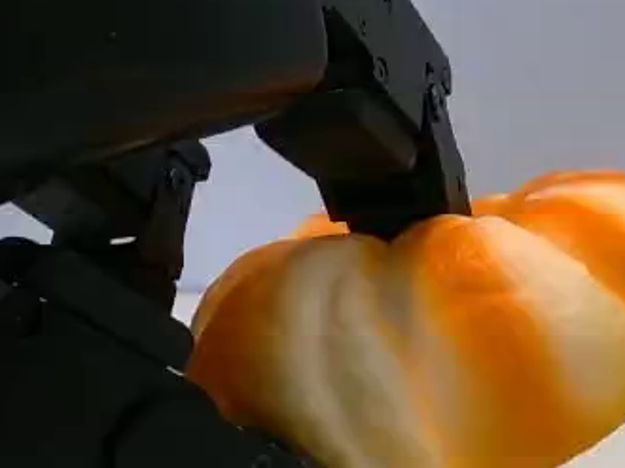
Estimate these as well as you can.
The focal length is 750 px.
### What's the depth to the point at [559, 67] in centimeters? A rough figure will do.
The point at [559, 67] sits about 43 centimetres away.

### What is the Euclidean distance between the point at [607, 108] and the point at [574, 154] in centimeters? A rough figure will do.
roughly 3 centimetres

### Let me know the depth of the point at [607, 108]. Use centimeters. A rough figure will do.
43 centimetres, roughly.

